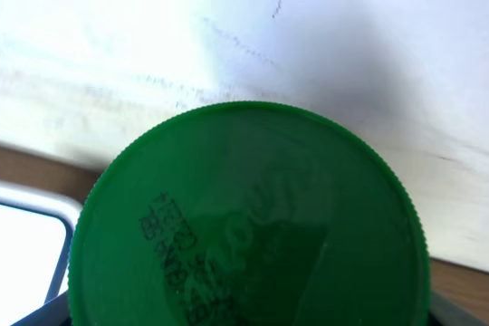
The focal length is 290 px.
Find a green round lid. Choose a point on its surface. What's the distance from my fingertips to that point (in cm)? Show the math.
Where the fingertips would meet: at (243, 269), depth ≈ 9.5 cm
Green round lid: at (248, 227), depth ≈ 6.8 cm
Forward = object depth - fingertip depth = 6.8 - 9.5 = -2.7 cm
Right of the fingertips ≈ 0.1 cm
Down from the fingertips ≈ -2.0 cm
Distance = sqrt(forward^2 + right^2 + down^2) = sqrt((-2.7)^2 + 0.1^2 + (-2.0)^2) = 3.4 cm
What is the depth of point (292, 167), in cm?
7.1
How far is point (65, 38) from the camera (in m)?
0.143
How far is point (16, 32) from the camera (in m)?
0.148
